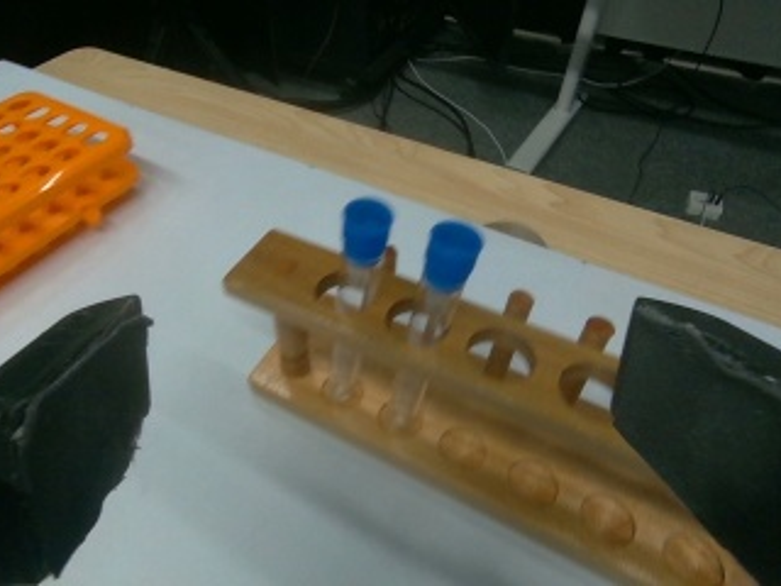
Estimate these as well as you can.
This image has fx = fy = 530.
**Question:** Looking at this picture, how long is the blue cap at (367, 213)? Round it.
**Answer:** 0.02 meters

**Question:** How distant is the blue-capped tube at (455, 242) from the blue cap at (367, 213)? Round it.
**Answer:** 0.03 meters

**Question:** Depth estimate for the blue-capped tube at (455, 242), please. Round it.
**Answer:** 0.16 meters

